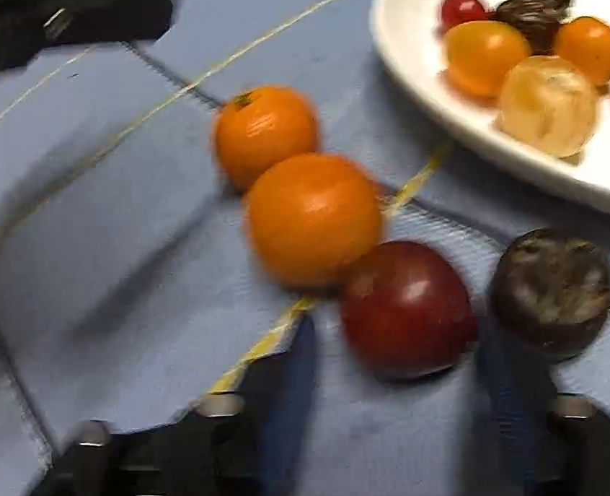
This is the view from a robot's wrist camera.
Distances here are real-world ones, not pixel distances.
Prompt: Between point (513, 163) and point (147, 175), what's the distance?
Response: approximately 16.7 cm

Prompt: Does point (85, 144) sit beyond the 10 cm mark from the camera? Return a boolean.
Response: true

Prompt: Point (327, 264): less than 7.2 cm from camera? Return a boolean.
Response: false

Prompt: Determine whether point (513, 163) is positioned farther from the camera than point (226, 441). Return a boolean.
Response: true

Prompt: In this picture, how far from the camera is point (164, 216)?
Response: approximately 19.1 cm

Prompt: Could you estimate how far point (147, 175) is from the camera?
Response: approximately 21.1 cm

